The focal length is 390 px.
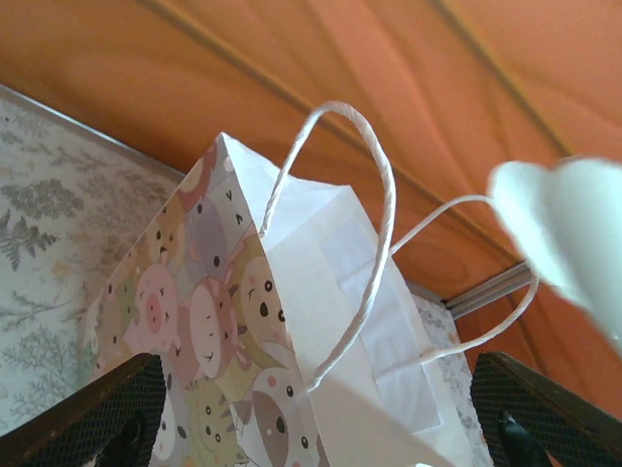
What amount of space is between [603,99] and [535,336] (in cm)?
48.2

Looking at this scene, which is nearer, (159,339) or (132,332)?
(159,339)

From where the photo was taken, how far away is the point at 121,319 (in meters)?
0.293

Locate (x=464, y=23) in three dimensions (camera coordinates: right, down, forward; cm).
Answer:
(18.7, -25.5, 47.6)

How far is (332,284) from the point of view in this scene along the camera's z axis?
29.9cm

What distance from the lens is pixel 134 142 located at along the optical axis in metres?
0.558

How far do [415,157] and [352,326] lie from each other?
21.50 inches

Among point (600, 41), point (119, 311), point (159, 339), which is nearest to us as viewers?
point (159, 339)

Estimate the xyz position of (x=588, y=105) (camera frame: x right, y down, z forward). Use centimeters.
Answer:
(41.0, -18.9, 57.5)

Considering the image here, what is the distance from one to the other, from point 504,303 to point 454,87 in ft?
1.850

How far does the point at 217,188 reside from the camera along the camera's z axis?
8.69 inches

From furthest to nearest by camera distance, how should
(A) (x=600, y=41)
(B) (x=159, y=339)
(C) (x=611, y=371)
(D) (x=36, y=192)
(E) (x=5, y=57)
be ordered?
(C) (x=611, y=371), (A) (x=600, y=41), (E) (x=5, y=57), (D) (x=36, y=192), (B) (x=159, y=339)

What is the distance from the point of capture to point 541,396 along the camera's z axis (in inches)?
2.65

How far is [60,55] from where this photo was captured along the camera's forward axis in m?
0.460

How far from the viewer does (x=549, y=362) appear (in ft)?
2.543

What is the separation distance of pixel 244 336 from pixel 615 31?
0.600 meters

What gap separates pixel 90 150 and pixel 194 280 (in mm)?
356

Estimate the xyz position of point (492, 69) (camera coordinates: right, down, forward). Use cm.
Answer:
(24.3, -22.0, 52.4)

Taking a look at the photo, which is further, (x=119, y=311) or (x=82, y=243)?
(x=82, y=243)

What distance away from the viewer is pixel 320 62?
19.67 inches

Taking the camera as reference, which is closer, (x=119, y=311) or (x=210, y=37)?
(x=119, y=311)

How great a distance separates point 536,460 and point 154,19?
1.685ft

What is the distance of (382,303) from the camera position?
0.277m
